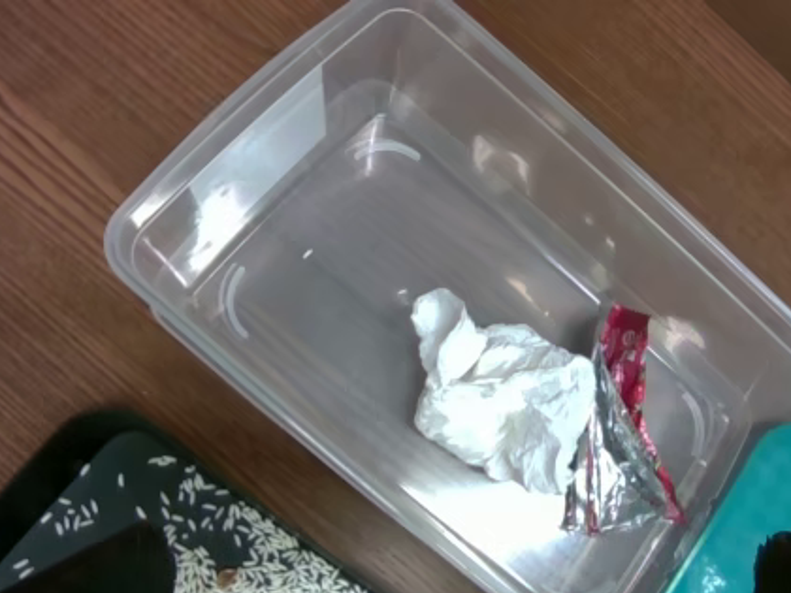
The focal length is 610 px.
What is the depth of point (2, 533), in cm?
28.3
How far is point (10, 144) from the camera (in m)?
0.316
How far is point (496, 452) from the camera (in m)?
0.316
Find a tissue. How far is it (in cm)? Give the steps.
Location: (509, 386)
Endpoints: (423, 363), (579, 434)
Apparent size = √((579 − 423)² + (434 − 363)²) = 171 px
Actual size ≈ 8.9 cm
Distance = focal length × actual size ÷ apparent size = 610 × 8.9 ÷ 171 = 31.7 cm
